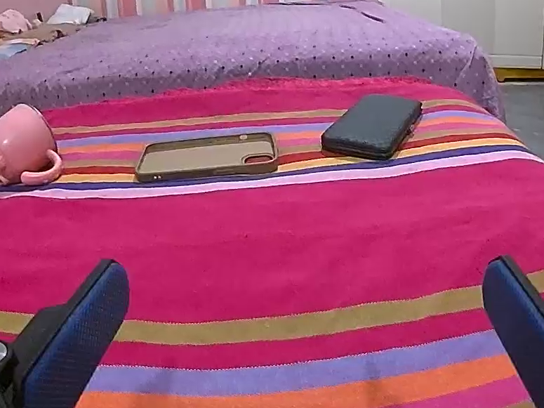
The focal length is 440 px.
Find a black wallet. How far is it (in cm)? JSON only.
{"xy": [373, 126], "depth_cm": 48.0}
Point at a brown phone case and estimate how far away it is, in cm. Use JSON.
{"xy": [206, 157], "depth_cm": 45.8}
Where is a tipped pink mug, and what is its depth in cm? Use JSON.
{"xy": [19, 144], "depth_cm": 39.3}
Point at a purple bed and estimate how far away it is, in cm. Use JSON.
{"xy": [198, 53], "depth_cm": 121.5}
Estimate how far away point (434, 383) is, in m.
0.193
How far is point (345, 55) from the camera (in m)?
1.175
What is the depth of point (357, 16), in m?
1.764
